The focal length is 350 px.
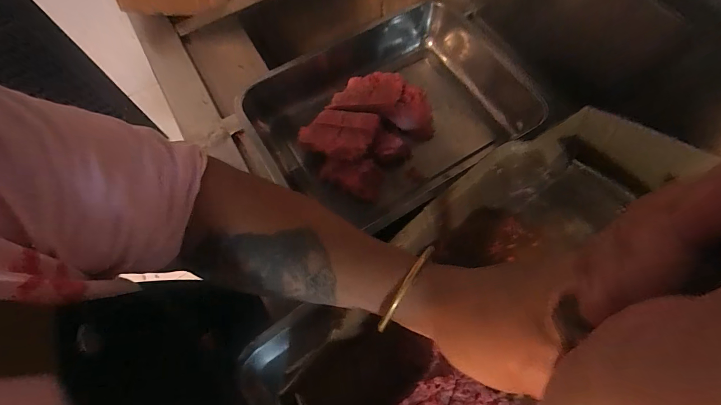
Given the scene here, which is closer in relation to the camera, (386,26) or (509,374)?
(509,374)

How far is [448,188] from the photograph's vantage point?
478mm

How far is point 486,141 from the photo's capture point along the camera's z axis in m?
0.63

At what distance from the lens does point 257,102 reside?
0.59 meters

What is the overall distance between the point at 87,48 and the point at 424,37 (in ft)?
2.87

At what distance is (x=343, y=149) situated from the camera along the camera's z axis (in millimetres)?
571

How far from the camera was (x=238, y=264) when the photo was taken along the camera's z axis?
255 mm

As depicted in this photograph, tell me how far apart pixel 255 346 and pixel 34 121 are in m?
0.38

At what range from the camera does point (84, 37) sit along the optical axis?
88.7 cm

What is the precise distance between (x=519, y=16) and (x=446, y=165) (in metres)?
0.53

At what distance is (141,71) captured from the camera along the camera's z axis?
0.96 metres

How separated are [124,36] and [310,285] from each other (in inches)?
37.76

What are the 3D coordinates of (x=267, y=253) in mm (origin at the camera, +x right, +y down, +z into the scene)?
(-66, 36, 245)

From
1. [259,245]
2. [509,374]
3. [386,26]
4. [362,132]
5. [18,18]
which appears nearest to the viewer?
[509,374]

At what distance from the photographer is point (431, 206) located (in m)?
0.48

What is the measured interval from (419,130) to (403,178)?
9.9 centimetres

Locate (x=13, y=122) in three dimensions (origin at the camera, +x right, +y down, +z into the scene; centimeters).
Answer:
(-16.8, -3.9, 16.9)

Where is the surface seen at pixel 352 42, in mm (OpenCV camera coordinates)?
(-14, -300, 653)

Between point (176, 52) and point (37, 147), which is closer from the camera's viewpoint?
point (37, 147)

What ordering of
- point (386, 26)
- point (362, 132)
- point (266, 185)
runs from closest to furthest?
point (266, 185) < point (362, 132) < point (386, 26)

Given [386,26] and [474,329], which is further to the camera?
[386,26]

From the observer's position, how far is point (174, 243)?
0.25 m

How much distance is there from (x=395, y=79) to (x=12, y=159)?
19.78 inches
